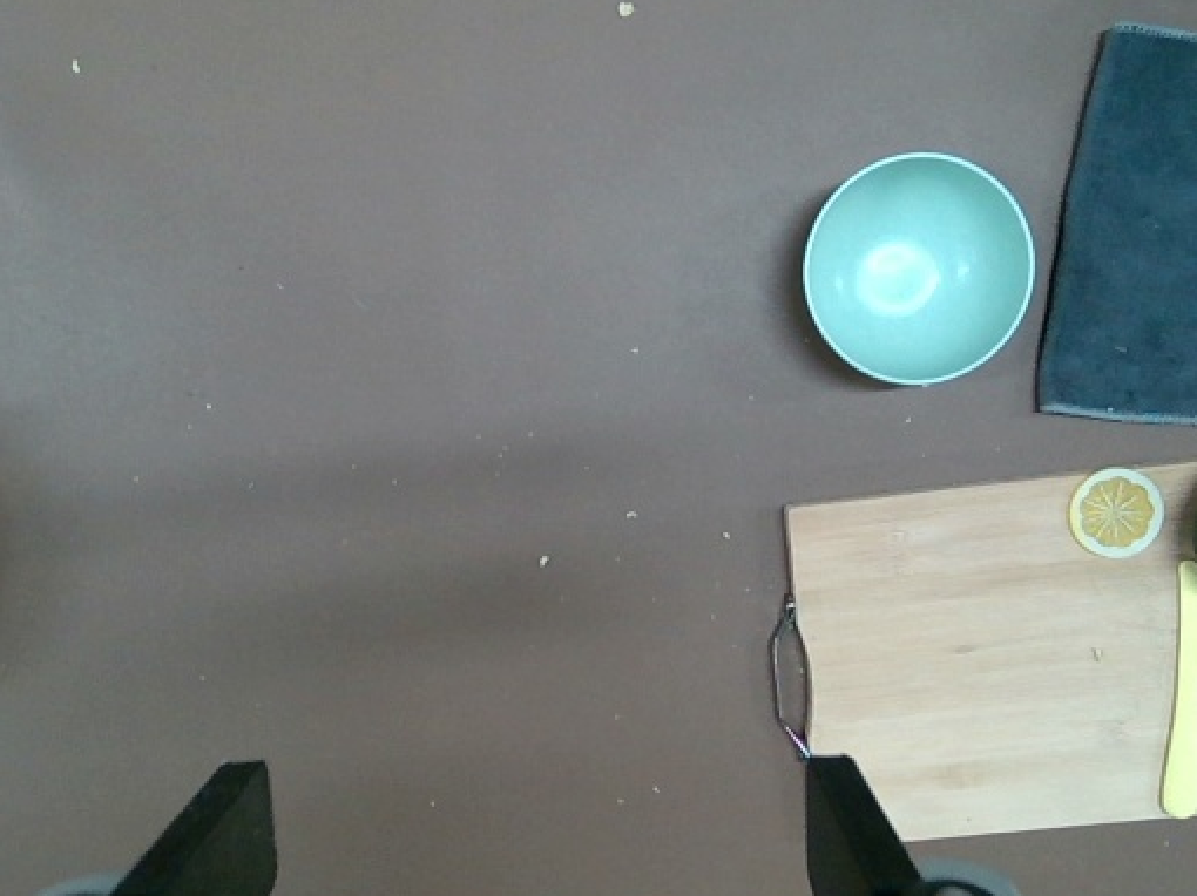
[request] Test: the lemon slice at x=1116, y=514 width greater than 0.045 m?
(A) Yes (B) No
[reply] A
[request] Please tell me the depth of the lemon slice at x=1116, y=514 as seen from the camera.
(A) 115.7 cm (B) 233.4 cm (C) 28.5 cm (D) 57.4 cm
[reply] D
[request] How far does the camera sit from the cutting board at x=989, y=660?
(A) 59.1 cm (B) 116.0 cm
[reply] A
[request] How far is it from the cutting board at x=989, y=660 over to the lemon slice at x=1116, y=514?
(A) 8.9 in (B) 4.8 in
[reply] B
